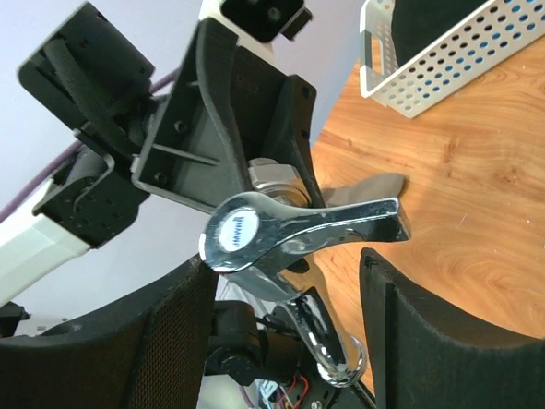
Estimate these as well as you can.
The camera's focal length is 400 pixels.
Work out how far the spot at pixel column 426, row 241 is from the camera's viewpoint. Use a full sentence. The spot at pixel column 426, row 241 has a depth from the camera of 17.2 in.
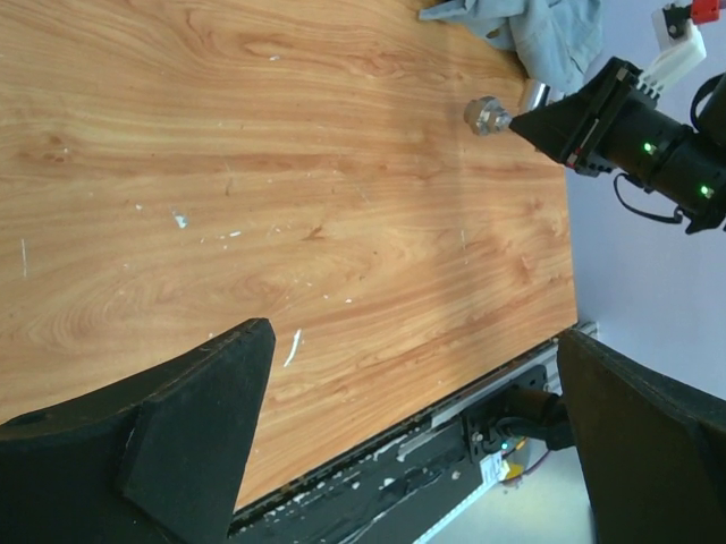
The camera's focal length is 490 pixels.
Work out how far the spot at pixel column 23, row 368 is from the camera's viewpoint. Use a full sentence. The spot at pixel column 23, row 368 has a depth from the camera of 11.9 in.
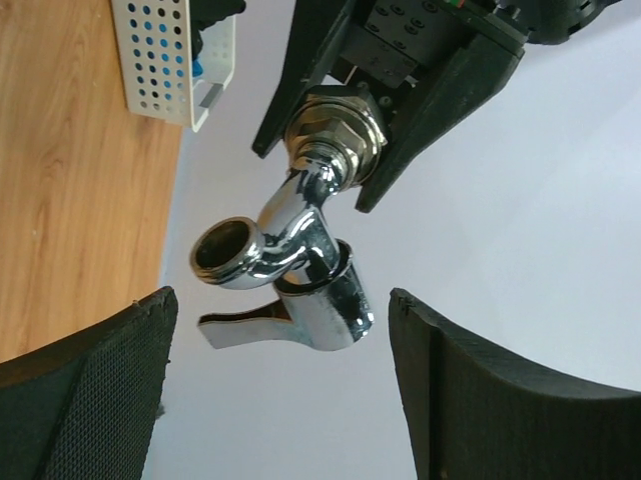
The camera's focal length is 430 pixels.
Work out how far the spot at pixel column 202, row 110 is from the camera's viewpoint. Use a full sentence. The spot at pixel column 202, row 110 has a depth from the camera of 21.2 in.
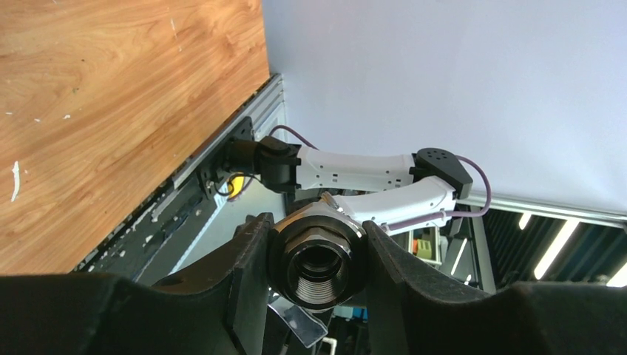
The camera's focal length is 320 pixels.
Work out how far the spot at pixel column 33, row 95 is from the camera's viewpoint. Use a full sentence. The spot at pixel column 33, row 95 has a depth from the camera of 10.6 in.
